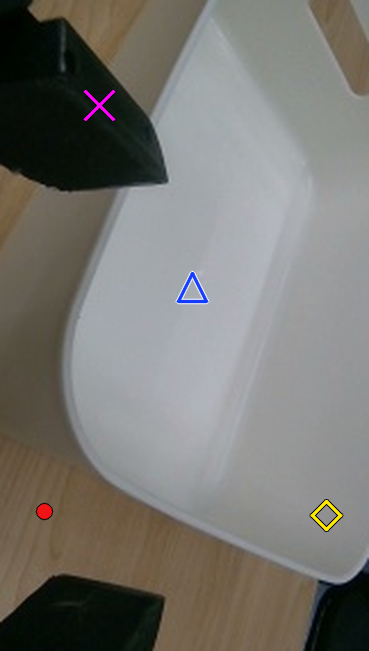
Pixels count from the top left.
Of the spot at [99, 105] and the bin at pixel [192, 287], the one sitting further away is the bin at pixel [192, 287].
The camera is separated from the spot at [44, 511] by 21 centimetres.
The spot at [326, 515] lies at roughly 25 centimetres from the camera.
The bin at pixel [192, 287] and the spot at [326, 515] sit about 14 centimetres from each other.
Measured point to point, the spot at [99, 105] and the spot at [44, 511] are 19 centimetres apart.
